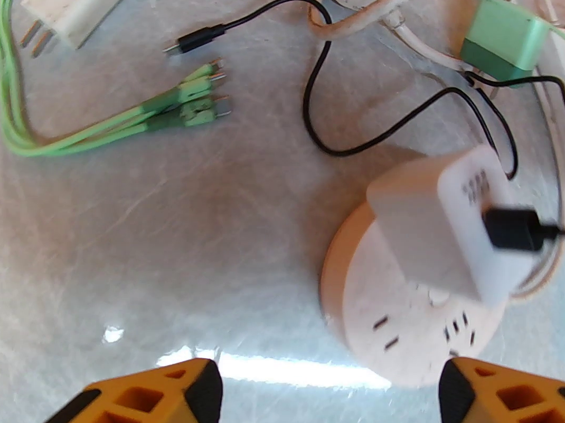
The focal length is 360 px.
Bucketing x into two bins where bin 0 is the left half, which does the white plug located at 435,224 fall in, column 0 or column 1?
column 1
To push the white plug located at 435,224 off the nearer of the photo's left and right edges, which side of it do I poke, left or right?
left
